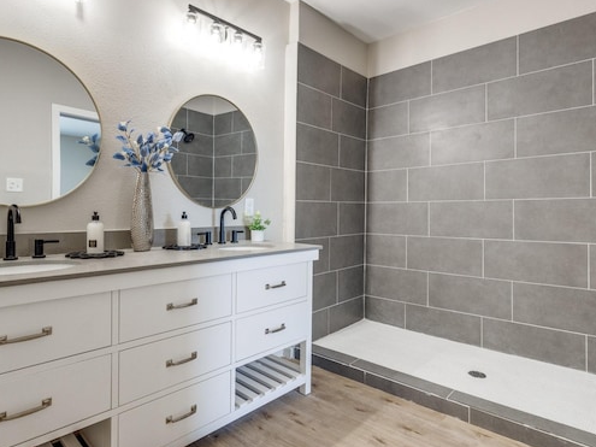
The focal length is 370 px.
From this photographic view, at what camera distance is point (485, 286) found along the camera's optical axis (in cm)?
281

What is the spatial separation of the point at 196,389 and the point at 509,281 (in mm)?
2233

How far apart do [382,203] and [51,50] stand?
257cm

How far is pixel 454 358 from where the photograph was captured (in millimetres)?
2611

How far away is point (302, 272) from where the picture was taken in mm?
2069

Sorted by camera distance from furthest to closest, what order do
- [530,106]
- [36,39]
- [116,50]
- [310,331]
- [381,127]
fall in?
[381,127] → [530,106] → [310,331] → [116,50] → [36,39]

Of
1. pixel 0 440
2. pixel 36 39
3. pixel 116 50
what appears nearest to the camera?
pixel 0 440

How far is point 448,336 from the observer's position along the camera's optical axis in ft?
9.71

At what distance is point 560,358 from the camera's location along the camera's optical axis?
2.54m

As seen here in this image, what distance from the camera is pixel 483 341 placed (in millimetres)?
2816

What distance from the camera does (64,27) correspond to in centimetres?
155

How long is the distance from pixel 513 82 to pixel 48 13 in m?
2.78

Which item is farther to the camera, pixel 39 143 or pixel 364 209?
pixel 364 209

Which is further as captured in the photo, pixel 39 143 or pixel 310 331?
pixel 310 331

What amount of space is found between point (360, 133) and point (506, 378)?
6.78ft

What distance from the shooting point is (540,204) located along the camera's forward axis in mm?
2584

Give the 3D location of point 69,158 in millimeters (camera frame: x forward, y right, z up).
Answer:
(1573, -1020, 290)

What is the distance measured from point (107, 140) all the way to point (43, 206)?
42 cm

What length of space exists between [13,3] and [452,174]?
2.81m

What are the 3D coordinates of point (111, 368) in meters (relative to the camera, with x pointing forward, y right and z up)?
(1.26, -0.65, -0.50)

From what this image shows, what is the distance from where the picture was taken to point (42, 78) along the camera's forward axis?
1.49 m

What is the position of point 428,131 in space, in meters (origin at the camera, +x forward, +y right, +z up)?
(3.02, 1.02, 0.73)

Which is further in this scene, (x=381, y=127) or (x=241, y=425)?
(x=381, y=127)
